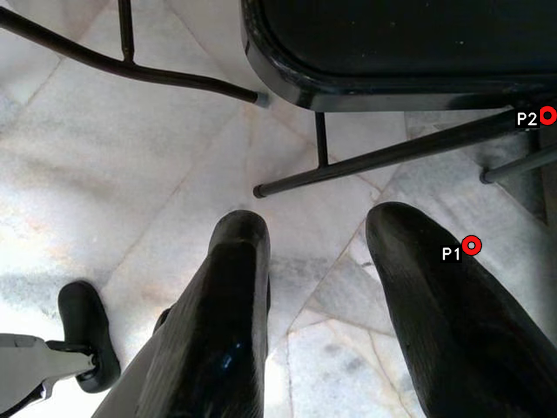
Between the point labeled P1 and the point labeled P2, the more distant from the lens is the point labeled P1.
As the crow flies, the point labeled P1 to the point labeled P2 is 445 mm.
